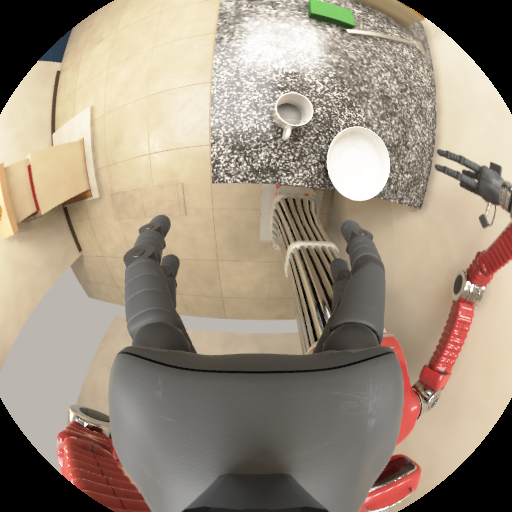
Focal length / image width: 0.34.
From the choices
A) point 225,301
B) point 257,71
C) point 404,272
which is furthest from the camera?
point 225,301

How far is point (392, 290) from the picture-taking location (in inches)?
26.88

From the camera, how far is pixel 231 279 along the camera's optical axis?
1909 mm

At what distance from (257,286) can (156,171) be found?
156.8cm

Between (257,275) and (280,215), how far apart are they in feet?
3.047

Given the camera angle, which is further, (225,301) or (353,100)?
(225,301)

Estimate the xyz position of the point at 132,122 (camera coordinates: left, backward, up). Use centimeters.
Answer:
(106.9, -94.4, 115.6)

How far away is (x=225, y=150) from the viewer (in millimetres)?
423

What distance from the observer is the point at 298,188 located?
1.131 m

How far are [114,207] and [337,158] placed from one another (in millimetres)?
1968

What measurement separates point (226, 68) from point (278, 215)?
3.026 ft

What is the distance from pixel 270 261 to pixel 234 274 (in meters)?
0.413

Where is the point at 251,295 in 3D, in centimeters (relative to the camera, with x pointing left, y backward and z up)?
(5.3, -205.3, -46.8)

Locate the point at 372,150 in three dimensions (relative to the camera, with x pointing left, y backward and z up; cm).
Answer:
(-35.2, -38.4, 31.9)

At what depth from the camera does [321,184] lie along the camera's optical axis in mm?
476

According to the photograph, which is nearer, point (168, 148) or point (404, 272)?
point (404, 272)

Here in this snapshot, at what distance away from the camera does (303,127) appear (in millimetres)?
382

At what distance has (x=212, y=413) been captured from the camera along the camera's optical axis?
0.068 ft

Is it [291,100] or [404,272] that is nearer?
[291,100]

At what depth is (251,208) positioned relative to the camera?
4.790 feet

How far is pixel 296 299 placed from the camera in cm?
65.6

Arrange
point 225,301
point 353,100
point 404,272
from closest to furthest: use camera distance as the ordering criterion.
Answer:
point 353,100, point 404,272, point 225,301

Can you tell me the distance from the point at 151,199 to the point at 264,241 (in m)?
1.113
